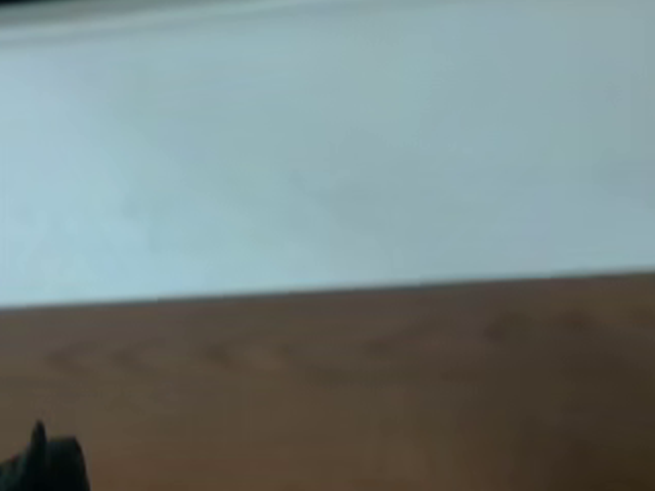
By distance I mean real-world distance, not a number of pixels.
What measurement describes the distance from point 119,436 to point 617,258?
59.5 cm

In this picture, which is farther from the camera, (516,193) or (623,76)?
(516,193)

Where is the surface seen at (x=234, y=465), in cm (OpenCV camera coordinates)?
(-9.1, 22.2, 68.3)

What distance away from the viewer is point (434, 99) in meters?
0.662

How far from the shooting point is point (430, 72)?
64.5cm

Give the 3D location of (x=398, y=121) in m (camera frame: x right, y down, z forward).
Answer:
(0.075, -0.128, 0.683)

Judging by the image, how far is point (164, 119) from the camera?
0.728 metres

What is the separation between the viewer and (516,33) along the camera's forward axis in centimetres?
60.9

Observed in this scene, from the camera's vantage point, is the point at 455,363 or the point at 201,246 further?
the point at 201,246

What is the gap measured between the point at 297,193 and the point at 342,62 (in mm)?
166

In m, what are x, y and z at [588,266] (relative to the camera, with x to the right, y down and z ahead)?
(0.311, 0.026, 0.759)

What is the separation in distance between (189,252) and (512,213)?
39.3cm

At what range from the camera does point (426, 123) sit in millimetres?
679

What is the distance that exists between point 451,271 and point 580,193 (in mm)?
180

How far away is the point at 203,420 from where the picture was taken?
739 mm

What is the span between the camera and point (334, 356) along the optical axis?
76.9cm

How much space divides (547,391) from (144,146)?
50.4 centimetres

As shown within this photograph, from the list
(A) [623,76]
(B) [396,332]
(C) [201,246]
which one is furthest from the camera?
(C) [201,246]

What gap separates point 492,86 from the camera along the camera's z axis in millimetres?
643

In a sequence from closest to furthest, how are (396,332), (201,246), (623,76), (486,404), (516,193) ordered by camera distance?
(623,76)
(486,404)
(516,193)
(396,332)
(201,246)

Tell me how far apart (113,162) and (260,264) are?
0.666 ft

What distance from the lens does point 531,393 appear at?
26.10 inches
